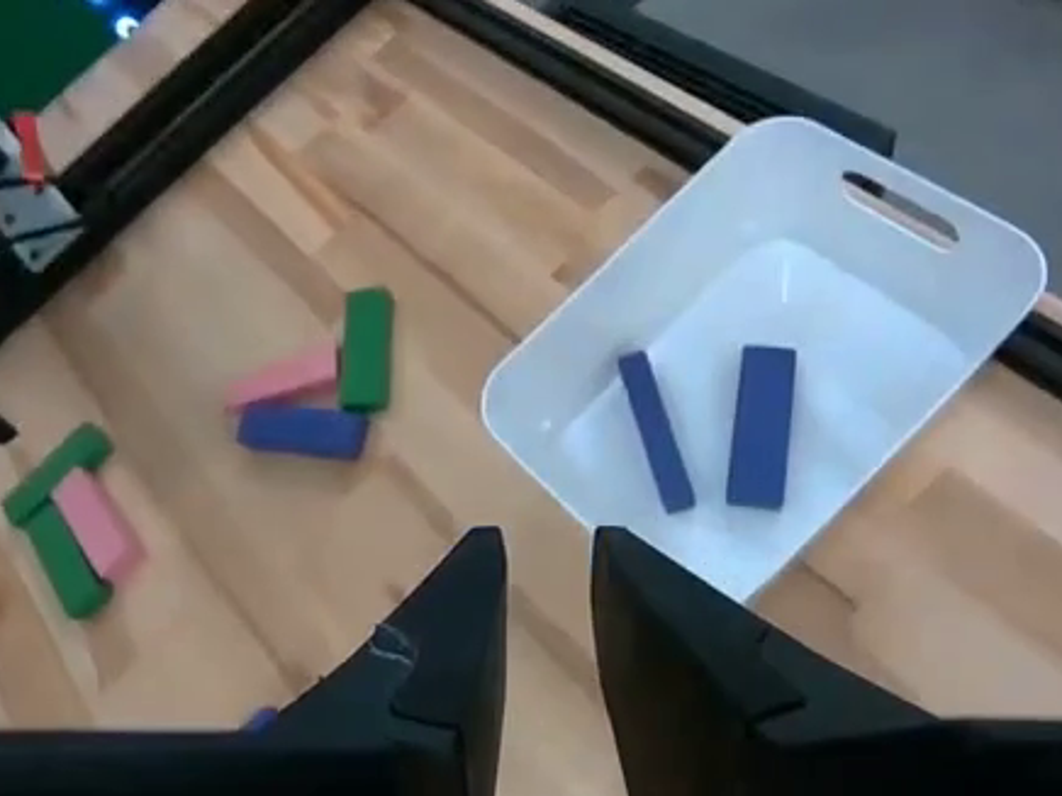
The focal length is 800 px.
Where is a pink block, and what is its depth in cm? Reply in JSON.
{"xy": [105, 534], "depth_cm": 45.6}
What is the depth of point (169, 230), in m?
0.561
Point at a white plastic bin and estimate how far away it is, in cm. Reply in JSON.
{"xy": [766, 264], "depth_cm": 40.4}
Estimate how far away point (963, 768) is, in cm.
3.7
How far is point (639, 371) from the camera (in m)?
0.377
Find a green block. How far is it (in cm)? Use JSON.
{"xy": [371, 303], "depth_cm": 46.1}
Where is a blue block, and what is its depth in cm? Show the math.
Location: (663, 451)
Edges: (630, 353), (681, 510)
Apparent size = sqrt((681 - 630)^2 + (510 - 353)^2) = 165 px
Actual size ≈ 7.9 cm
Distance = focal length * actual size / apparent size = 800 * 7.9 / 165 = 38.3 cm
